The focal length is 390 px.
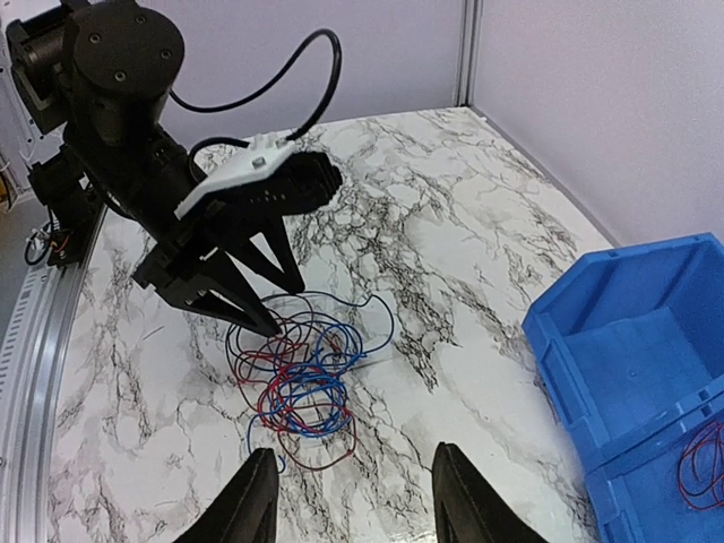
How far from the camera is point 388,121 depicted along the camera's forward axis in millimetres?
699

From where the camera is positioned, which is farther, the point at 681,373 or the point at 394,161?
the point at 394,161

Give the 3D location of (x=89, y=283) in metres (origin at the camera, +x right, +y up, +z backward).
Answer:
(-0.347, -0.019, -0.437)

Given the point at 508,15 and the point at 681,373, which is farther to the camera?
the point at 508,15

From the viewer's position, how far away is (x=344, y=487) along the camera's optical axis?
275mm

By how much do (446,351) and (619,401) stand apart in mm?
182

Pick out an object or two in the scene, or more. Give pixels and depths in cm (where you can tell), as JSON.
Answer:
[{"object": "red wire", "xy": [704, 462]}, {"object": "metal table rail", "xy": [28, 362], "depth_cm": 35.3}]

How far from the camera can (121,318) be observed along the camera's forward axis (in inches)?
15.64

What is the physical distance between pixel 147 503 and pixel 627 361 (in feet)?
1.545

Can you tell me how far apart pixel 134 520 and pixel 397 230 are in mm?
424

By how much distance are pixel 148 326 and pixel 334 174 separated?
30.7 centimetres

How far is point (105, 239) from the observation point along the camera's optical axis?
1.636 feet

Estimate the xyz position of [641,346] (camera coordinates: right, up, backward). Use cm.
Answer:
(31.0, -8.3, -33.4)

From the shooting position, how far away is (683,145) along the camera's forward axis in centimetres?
31.9

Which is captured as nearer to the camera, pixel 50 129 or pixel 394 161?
pixel 50 129

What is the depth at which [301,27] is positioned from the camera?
623 mm

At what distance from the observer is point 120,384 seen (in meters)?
0.338

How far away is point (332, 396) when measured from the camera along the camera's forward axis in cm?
33.0
